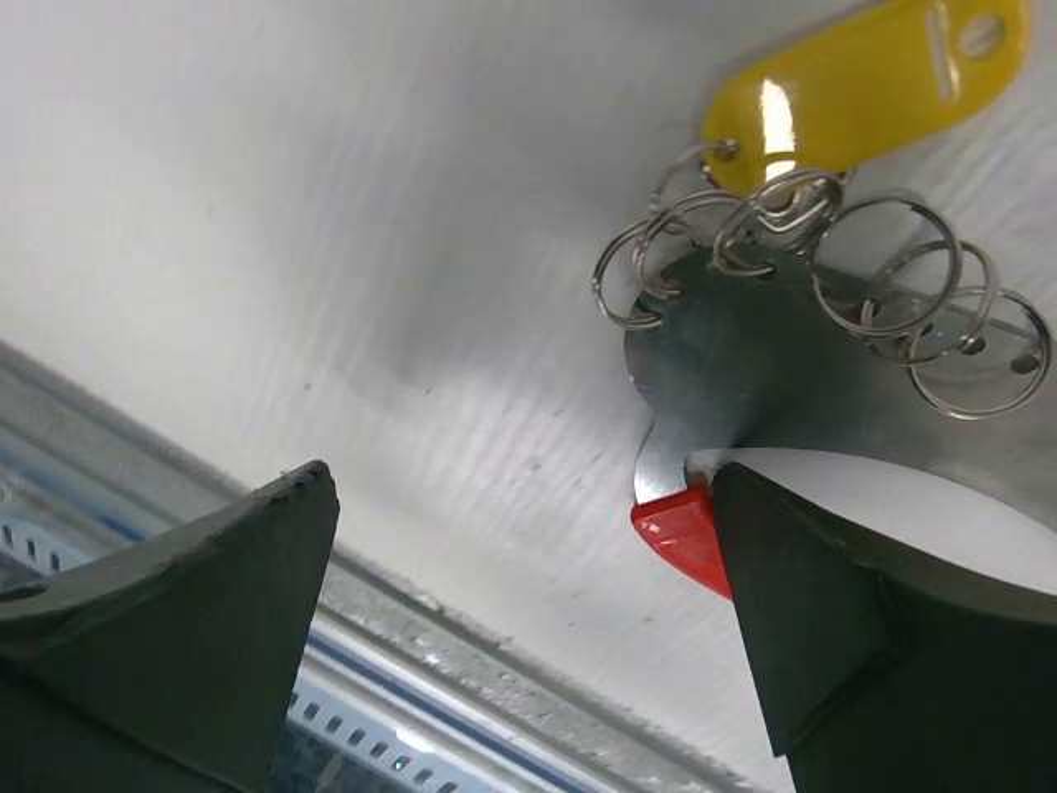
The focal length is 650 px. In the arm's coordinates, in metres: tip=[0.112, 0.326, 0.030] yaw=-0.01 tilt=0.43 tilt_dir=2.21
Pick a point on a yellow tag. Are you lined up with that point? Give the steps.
Yellow tag: pixel (904, 70)
Where the gripper would land: (539, 446)
Offset right in the picture ≈ 0.059 m
Offset up in the picture ≈ 0.086 m
Picture right, in the arm's axes = (cos(yaw), sin(yaw)) = (cos(-0.01), sin(-0.01)) = (1.000, -0.010)
Picture up, in the arm's axes = (-sin(yaw), cos(yaw)) = (0.010, 1.000)
Move = offset right × picture right + offset up × picture up = 0.059 × (1.000, -0.010) + 0.086 × (0.010, 1.000) = (0.060, 0.085) m
Goal = tip + move = (0.112, 0.326) + (0.060, 0.085) = (0.172, 0.411) m
Length of the move = √(0.060² + 0.085²) = 0.104 m
Lined up (within 0.02 m)? 0.104 ≥ 0.02, so no
